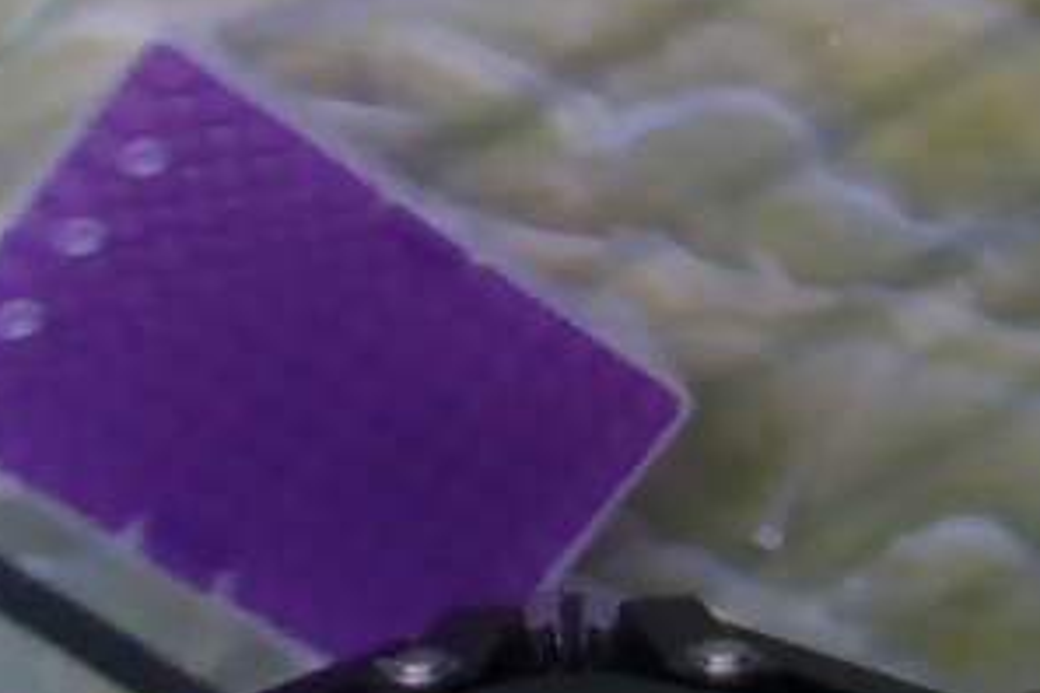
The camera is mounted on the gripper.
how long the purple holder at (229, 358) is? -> Probably 119 mm.
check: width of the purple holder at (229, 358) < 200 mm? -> yep
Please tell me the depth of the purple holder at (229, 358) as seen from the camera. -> 283 mm or so.
